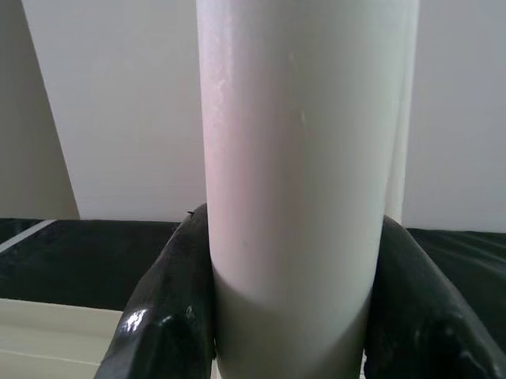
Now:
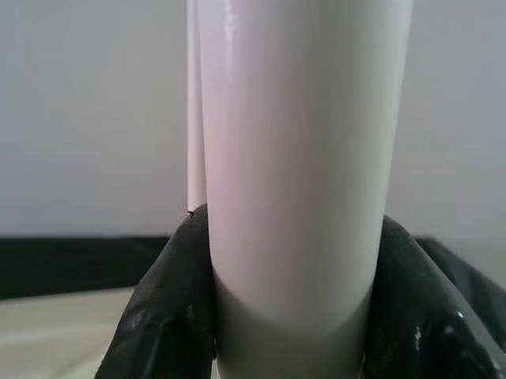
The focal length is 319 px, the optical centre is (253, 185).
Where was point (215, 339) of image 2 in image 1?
on the gripper
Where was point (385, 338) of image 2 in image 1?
on the gripper
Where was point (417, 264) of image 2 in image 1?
on the gripper
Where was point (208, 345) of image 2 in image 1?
on the gripper
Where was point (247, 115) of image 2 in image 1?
moved
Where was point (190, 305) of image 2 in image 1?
on the gripper
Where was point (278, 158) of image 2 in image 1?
moved
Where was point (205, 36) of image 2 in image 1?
moved
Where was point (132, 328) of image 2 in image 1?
on the gripper
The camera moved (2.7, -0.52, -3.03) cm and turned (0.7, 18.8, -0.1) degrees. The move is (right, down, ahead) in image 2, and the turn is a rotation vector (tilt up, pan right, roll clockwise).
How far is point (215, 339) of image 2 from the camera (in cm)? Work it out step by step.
In image 1: it moves with the camera, so can't triangulate
Estimated depth ≈ 7.1 cm
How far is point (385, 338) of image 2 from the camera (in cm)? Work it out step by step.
In image 1: it moves with the camera, so can't triangulate
Estimated depth ≈ 6.1 cm
